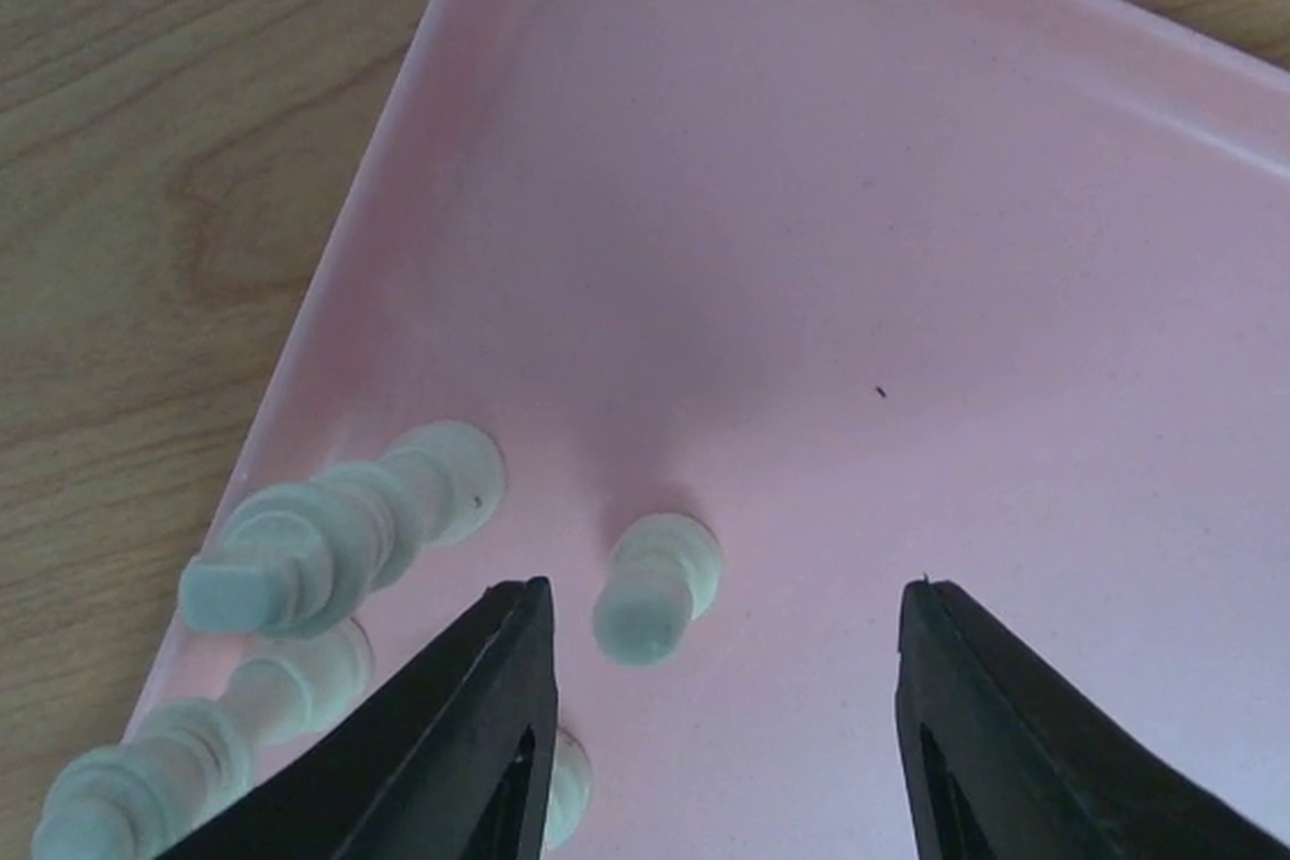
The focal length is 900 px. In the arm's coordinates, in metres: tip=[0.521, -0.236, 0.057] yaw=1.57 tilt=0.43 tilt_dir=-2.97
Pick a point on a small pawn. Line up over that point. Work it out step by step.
Small pawn: pixel (303, 550)
Going straight down, the gripper lands at: (750, 544)
Error right in the picture ≈ -0.041 m
Error up in the picture ≈ 0.012 m
Picture right, in the arm's axes = (cos(yaw), sin(yaw)) = (cos(1.57), sin(1.57)) = (0.001, 1.000)
Picture up, in the arm's axes = (-sin(yaw), cos(yaw)) = (-1.000, 0.001)
Move = error right × picture right + error up × picture up = -0.041 × (0.001, 1.000) + 0.012 × (-1.000, 0.001) = (-0.012, -0.041) m
Target = tip + move = (0.521, -0.236) + (-0.012, -0.041) = (0.509, -0.277) m
Distance to move = √((-0.012)² + (-0.041)²) = 0.043 m
Lined up already (within 0.02 m)? 0.043 ≥ 0.02, so no
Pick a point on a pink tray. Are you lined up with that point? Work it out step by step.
Pink tray: pixel (810, 225)
Going straight down, the gripper lands at: (750, 544)
Error right in the picture ≈ 0.009 m
Error up in the picture ≈ 0.047 m
Picture right, in the arm's axes = (cos(yaw), sin(yaw)) = (cos(1.57), sin(1.57)) = (0.001, 1.000)
Picture up, in the arm's axes = (-sin(yaw), cos(yaw)) = (-1.000, 0.001)
Move = error right × picture right + error up × picture up = 0.009 × (0.001, 1.000) + 0.047 × (-1.000, 0.001) = (-0.047, 0.009) m
Target = tip + move = (0.521, -0.236) + (-0.047, 0.009) = (0.474, -0.227) m
Distance to move = √((-0.047)² + 0.009²) = 0.048 m
Lined up (within 0.02 m)? 0.048 ≥ 0.02, so no
